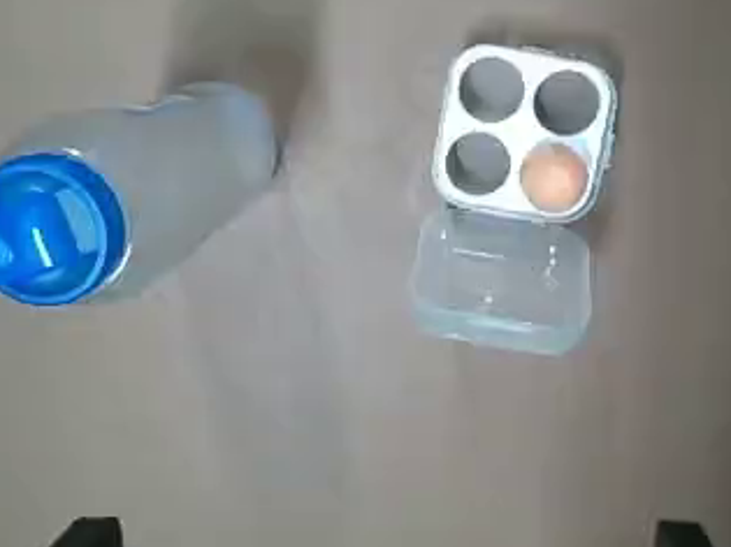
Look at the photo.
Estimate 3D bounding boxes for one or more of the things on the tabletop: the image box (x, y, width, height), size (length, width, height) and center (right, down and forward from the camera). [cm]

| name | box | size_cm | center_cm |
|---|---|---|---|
| egg carton | [432, 44, 185, 179] | [10.7, 10.3, 3.3] | [10.0, -9.0, 56.3] |

